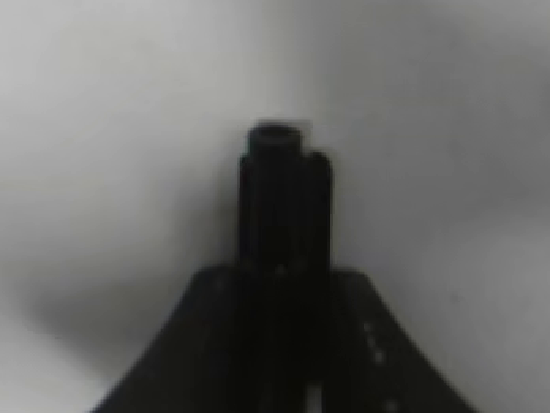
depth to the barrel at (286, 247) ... 4.3 in.
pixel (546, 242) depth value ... 4.7 in.
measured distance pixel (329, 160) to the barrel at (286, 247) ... 0.6 in.
